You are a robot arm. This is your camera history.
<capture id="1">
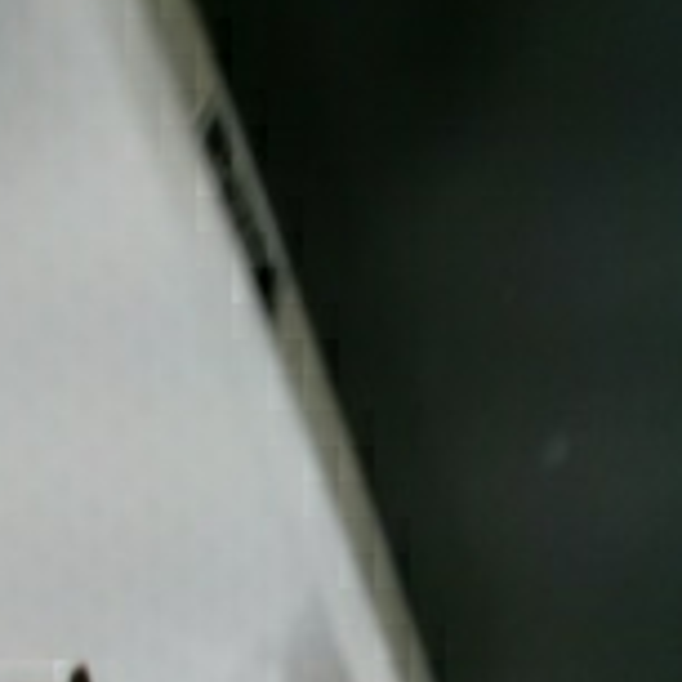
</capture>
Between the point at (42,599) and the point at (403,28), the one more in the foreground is the point at (403,28).
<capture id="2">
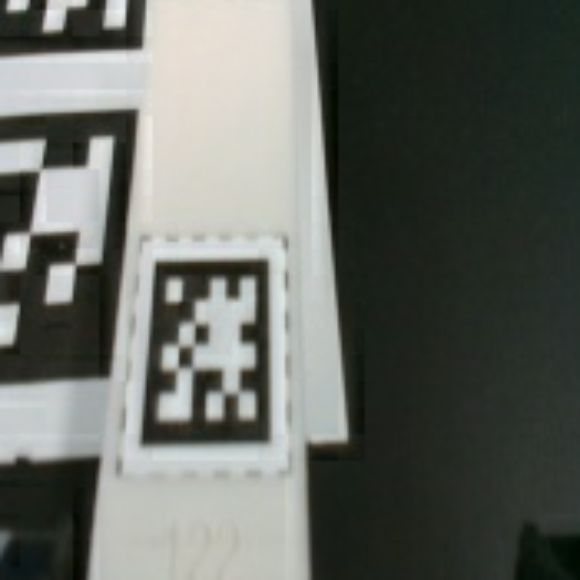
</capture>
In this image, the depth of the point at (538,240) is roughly 131 millimeters.
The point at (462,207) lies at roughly 134 millimeters from the camera.
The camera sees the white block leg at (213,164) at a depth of 96 millimeters.
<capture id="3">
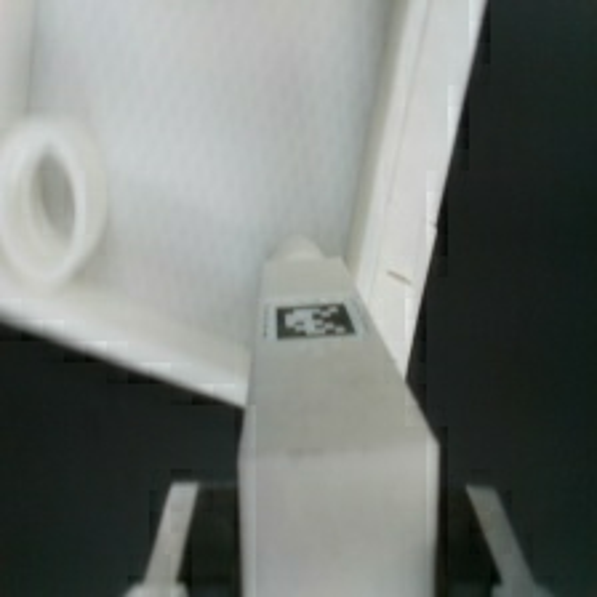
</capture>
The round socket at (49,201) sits 180 millimeters from the camera.
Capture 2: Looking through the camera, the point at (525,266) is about 128 millimeters away.
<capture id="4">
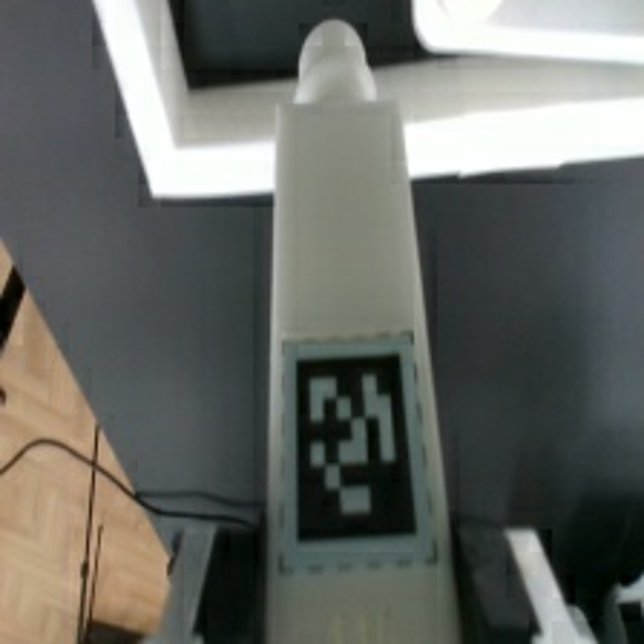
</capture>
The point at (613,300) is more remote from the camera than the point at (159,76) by 88 millimeters.
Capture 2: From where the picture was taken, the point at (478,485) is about 109 millimeters away.
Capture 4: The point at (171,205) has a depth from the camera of 307 millimeters.
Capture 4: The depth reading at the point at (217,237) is 317 millimeters.
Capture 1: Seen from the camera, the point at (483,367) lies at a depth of 143 millimeters.
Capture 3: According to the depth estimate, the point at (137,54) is 176 millimeters from the camera.
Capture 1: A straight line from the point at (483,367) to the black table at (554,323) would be 15 millimeters long.
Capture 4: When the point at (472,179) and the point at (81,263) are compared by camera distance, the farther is the point at (81,263).
